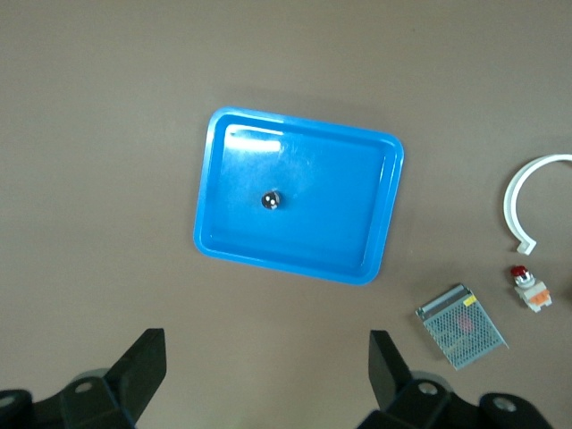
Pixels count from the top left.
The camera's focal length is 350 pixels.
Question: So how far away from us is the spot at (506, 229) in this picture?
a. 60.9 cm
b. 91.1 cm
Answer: a. 60.9 cm

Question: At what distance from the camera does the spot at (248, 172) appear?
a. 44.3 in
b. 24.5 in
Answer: b. 24.5 in

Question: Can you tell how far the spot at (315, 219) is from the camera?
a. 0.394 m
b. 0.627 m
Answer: b. 0.627 m

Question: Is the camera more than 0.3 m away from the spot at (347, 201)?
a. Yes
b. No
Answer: a. Yes

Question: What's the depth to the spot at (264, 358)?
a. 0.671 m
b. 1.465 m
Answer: a. 0.671 m

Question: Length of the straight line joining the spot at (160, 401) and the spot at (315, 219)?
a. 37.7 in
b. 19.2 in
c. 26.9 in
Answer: b. 19.2 in

